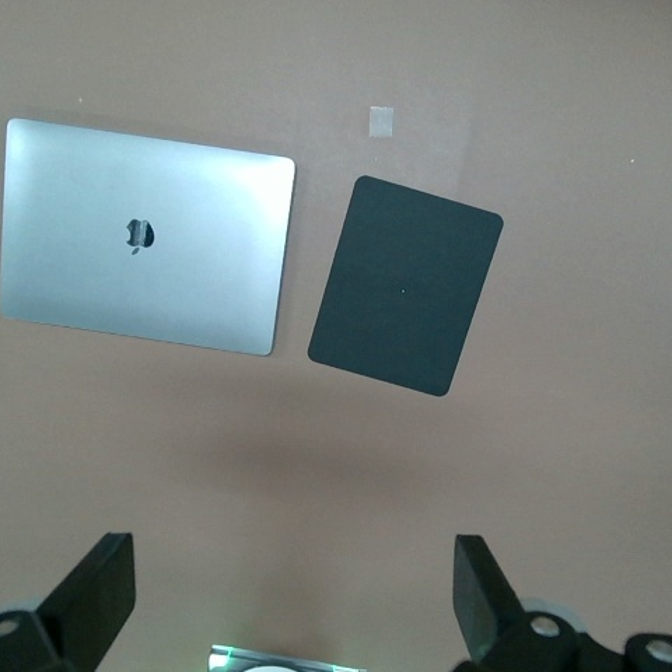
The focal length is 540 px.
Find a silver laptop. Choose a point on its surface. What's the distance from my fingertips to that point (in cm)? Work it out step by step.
Where the fingertips would meet: pixel (295, 547), depth ≈ 16.4 cm
Silver laptop: pixel (136, 237), depth ≈ 57.6 cm
Forward = object depth - fingertip depth = 57.6 - 16.4 = 41.2 cm
Right of the fingertips ≈ -19.5 cm
Down from the fingertips ≈ -17.4 cm
Distance = √(forward² + right² + down²) = √(41.2² + (-19.5)² + (-17.4)²) = 48.8 cm
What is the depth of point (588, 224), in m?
0.574
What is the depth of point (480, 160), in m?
0.566
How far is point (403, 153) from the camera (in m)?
0.566
